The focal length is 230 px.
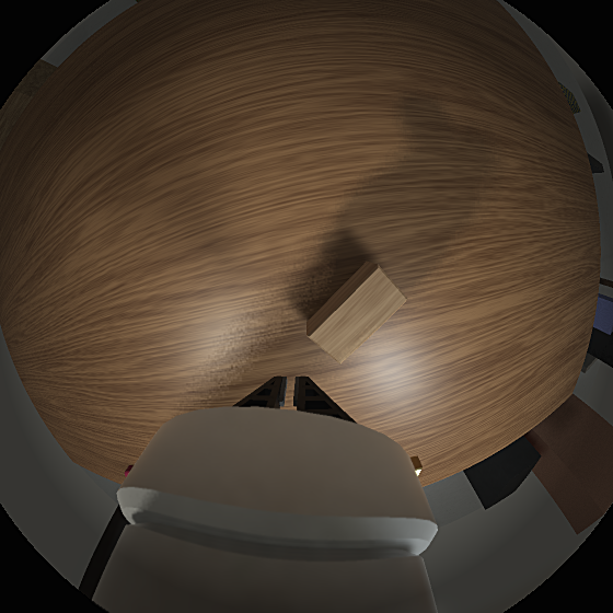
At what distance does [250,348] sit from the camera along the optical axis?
19.0cm

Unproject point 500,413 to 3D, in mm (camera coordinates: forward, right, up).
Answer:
(226, 294, -162)

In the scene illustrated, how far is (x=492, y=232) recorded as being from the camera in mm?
161

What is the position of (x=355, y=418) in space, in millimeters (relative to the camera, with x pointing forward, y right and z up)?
(213, 51, -117)

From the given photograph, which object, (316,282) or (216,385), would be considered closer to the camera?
(316,282)

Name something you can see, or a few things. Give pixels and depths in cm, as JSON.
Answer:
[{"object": "block", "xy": [355, 312], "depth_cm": 14.9}]

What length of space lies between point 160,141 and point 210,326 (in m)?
0.183

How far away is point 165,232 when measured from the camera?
0.162 metres

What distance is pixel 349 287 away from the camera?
0.156m

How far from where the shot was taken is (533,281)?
173 millimetres

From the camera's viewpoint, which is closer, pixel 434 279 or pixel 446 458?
pixel 434 279

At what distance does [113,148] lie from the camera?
13.4cm

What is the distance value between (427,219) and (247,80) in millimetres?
203

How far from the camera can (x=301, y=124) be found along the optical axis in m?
0.140

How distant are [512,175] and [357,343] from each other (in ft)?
0.827

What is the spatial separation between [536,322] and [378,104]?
1.033 feet

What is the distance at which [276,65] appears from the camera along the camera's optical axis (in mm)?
120

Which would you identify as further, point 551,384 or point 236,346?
point 551,384
